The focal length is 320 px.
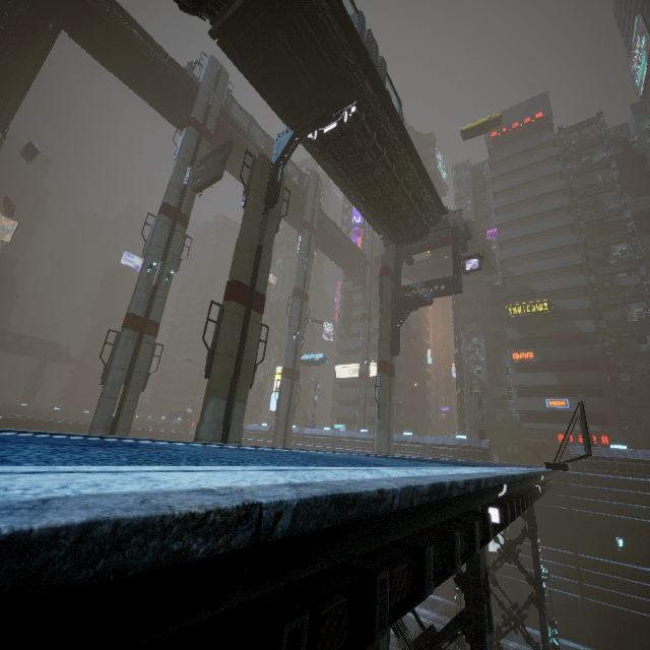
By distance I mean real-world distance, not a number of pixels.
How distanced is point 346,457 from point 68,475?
5.24m

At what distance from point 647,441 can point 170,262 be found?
48009 mm

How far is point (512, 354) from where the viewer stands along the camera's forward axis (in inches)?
1639

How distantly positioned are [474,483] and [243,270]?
47.4ft

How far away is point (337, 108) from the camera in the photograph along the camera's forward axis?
57.2 ft

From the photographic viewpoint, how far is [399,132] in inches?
757

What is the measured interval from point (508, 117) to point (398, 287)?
45.3 meters

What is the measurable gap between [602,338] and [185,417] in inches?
2765

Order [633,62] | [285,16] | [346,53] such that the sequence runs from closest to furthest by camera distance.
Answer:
1. [285,16]
2. [346,53]
3. [633,62]

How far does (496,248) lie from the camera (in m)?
50.5

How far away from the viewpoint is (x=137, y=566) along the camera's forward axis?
71 centimetres

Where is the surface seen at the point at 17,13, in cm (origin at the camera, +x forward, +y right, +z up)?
(2470, -2335, 2366)

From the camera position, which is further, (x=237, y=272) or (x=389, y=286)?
(x=389, y=286)

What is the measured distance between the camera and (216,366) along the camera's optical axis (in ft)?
46.1

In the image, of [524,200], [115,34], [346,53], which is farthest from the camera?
[524,200]

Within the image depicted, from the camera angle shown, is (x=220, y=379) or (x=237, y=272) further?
(x=237, y=272)

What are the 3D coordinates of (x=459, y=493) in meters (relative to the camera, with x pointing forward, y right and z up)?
(2.68, 1.11, -1.39)

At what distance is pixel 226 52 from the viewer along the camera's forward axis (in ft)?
52.7

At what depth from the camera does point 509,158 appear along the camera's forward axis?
51.3m

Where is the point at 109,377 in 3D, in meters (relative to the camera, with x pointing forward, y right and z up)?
(20.00, -13.28, -3.22)

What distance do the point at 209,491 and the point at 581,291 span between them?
50.4 meters

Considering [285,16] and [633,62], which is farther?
[633,62]

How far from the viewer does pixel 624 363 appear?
118ft
